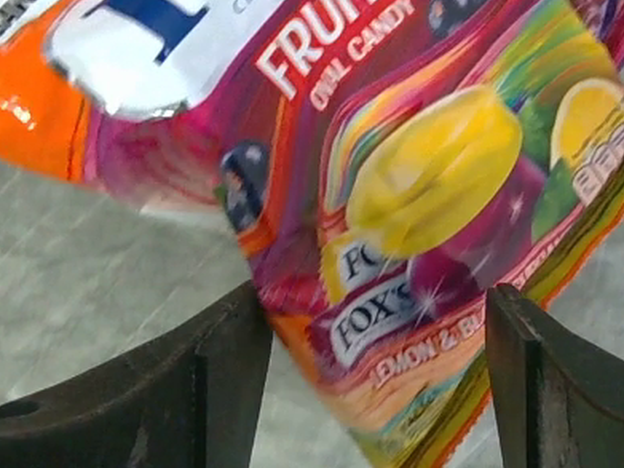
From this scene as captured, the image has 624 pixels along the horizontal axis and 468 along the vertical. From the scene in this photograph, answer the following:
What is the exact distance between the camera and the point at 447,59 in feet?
0.464

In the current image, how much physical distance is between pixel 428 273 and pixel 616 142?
6.5cm

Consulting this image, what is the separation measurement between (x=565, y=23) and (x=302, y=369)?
10.8 centimetres

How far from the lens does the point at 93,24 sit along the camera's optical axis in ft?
0.381

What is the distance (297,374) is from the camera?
0.202 meters

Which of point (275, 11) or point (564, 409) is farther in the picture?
point (275, 11)

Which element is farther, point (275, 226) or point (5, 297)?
point (5, 297)

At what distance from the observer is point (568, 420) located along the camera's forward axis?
75 millimetres

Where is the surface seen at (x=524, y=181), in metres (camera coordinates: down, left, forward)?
(-0.013, -0.053, 0.151)

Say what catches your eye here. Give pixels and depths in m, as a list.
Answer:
- candy packet (327,95): 0.132 m

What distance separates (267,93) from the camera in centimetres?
12.5

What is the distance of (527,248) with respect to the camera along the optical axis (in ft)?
0.511

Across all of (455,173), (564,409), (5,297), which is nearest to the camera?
(564,409)

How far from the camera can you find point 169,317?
0.623 ft

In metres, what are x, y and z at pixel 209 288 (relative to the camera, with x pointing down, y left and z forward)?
(0.016, 0.030, 0.193)

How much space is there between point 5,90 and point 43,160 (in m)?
0.013

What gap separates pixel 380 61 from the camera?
13.6cm

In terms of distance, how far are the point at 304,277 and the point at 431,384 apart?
0.149 feet
